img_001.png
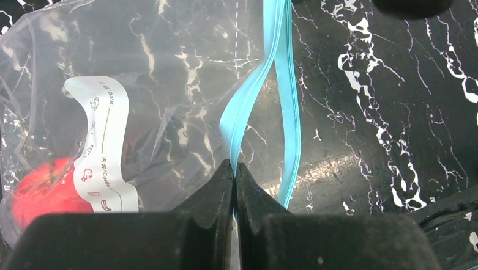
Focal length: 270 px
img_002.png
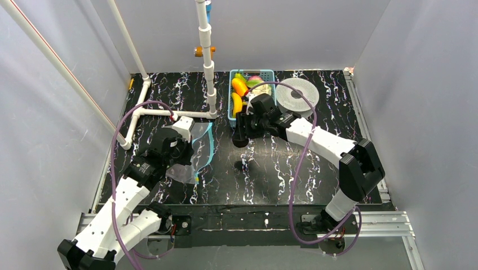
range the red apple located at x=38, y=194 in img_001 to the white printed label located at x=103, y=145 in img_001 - 8.5 cm
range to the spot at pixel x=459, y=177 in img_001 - 33.5 cm
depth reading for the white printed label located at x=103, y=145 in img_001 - 29.7 cm
